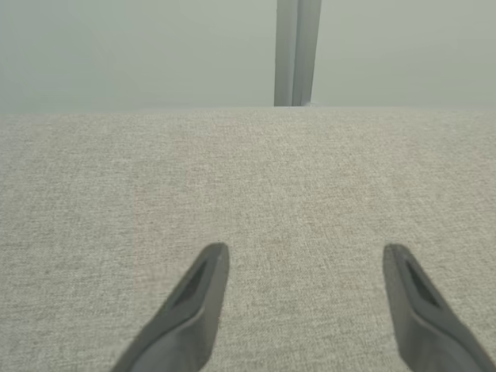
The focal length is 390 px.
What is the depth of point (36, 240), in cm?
18.1
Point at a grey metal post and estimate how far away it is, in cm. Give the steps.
Location: (299, 34)
Edge pixels: (275, 32), (317, 34)
Size in the image = √((317 − 275)² + (34 − 32)²) = 42 px
Physical size ≈ 6.3 cm
Depth = focal length × physical size / size in the image = 390 × 6.3 / 42 = 58.5 cm
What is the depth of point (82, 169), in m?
0.229
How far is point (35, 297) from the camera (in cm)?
15.7
